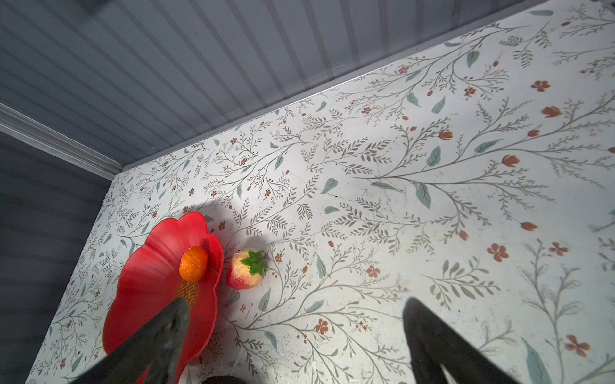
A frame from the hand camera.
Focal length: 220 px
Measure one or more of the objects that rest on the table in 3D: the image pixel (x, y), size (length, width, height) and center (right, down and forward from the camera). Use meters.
toy strawberry: [246, 270]; [0.054, 0.042, 0.053]; [-0.081, 0.108, 0.312] m

